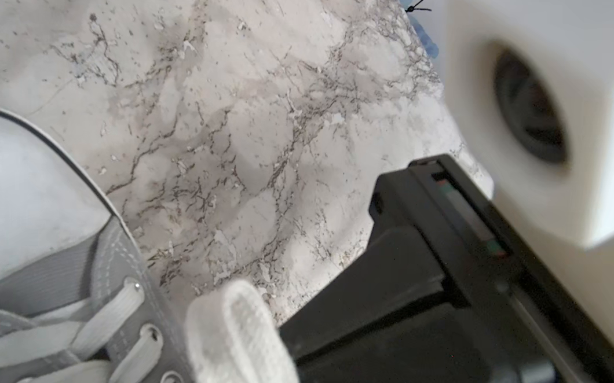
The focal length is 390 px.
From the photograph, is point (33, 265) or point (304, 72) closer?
point (33, 265)

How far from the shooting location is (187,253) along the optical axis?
0.626 ft

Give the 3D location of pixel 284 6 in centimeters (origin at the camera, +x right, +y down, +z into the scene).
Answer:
(-2.3, -14.2, 35.0)

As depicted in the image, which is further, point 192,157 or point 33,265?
point 192,157

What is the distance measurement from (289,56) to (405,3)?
379 millimetres

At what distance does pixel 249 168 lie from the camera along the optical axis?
0.25 m

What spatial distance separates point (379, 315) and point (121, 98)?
17.0 cm

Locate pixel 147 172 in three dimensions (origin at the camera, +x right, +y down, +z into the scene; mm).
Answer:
(-82, -8, 192)

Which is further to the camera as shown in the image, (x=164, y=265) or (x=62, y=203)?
(x=164, y=265)

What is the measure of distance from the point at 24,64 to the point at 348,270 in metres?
0.17

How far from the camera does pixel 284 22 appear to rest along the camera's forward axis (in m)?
0.34

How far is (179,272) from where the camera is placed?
7.22 inches

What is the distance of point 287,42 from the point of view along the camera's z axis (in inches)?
13.10

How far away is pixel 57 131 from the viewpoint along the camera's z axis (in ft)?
0.54

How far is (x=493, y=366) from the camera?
0.270 ft

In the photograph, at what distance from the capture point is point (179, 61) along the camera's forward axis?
0.24m

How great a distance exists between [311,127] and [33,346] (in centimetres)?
24.7

